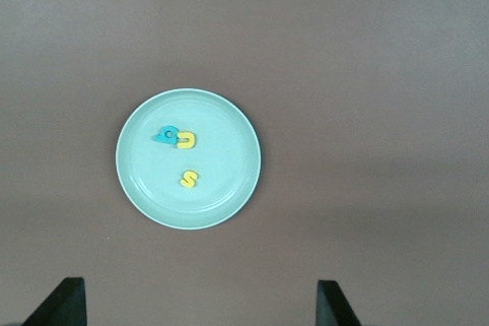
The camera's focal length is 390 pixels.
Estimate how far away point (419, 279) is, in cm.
60.5
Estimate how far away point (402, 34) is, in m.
0.534
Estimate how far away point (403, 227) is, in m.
0.589
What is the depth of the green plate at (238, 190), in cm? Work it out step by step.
Actual span ~ 20.0 cm
Edge pixels: (116, 159), (261, 159)
Apparent span = 261 - 116 = 145 px
Depth = focal length * actual span / apparent span = 390 * 20.0 / 145 = 53.8 cm
